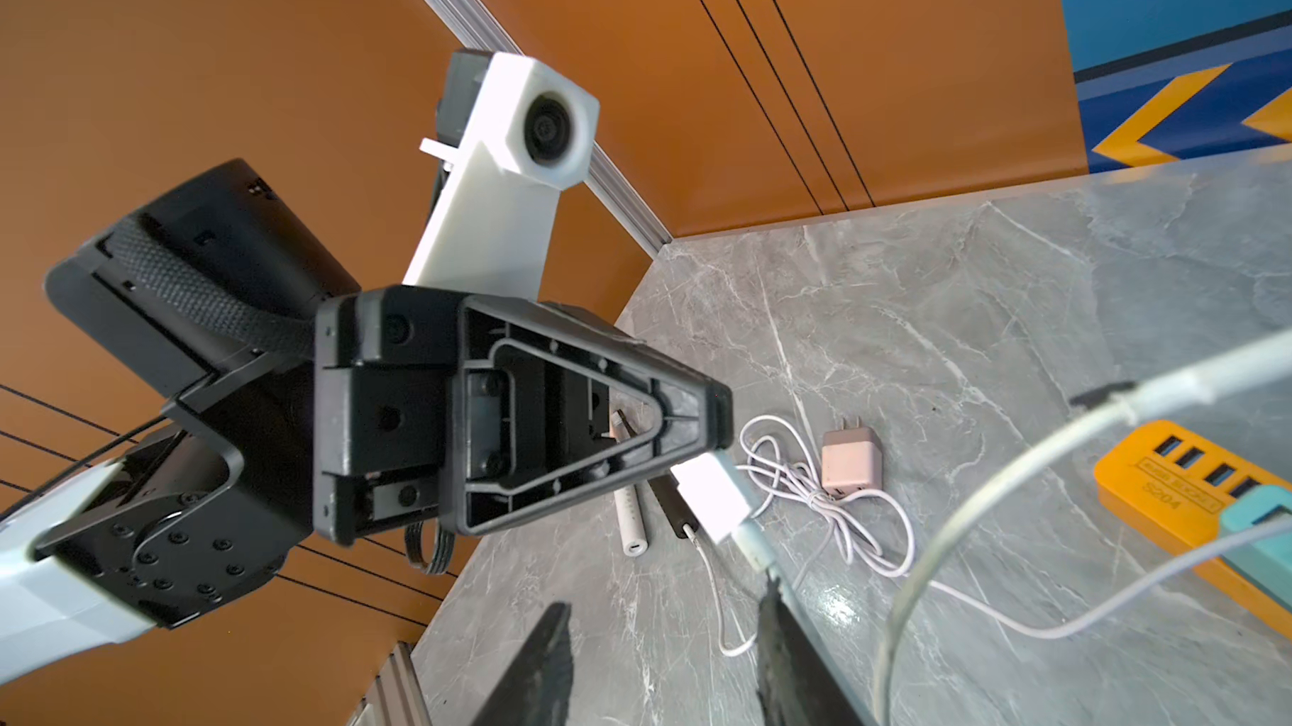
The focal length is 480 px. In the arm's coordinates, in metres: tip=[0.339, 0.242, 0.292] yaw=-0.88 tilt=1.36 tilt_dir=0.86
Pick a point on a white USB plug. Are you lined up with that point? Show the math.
White USB plug: pixel (711, 486)
Spot straight below the gripper: below the image
Gap right in the image ≈ 0.007 m
Gap up in the image ≈ 0.032 m
Image right, in the arm's axes = (cos(yaw), sin(yaw)) = (cos(-0.88), sin(-0.88)) = (0.637, -0.771)
Image up, in the arm's axes = (-sin(yaw), cos(yaw)) = (0.771, 0.637)
Move = gap right × image right + gap up × image up = 0.007 × (0.637, -0.771) + 0.032 × (0.771, 0.637) = (0.029, 0.015) m
Target = tip + move = (0.339, 0.242) + (0.029, 0.015) = (0.368, 0.257) m
Distance to move = √(0.029² + 0.015²) = 0.033 m
Lined up (within 0.02 m)? 0.033 ≥ 0.02, so no
